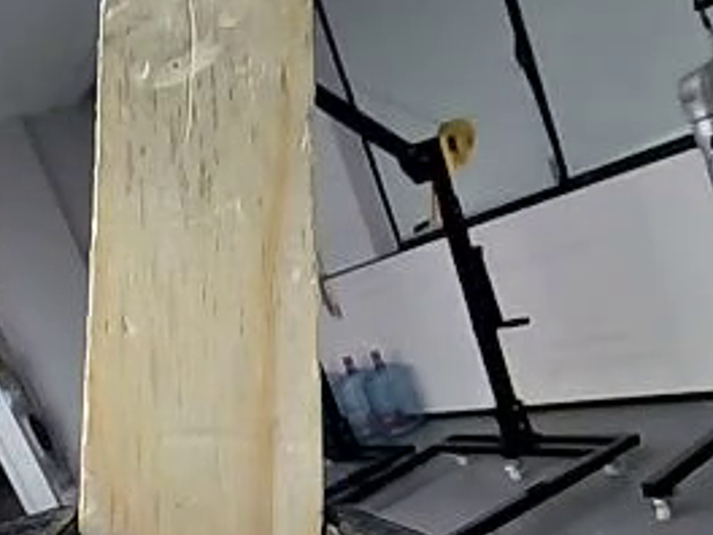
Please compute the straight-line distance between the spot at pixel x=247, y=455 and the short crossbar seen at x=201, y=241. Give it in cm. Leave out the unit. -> 2.8
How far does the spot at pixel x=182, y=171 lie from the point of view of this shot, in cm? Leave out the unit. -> 10.7
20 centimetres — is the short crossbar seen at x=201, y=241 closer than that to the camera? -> yep
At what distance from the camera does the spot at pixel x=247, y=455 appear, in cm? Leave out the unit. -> 9.1
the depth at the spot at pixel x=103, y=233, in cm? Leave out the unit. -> 10.1
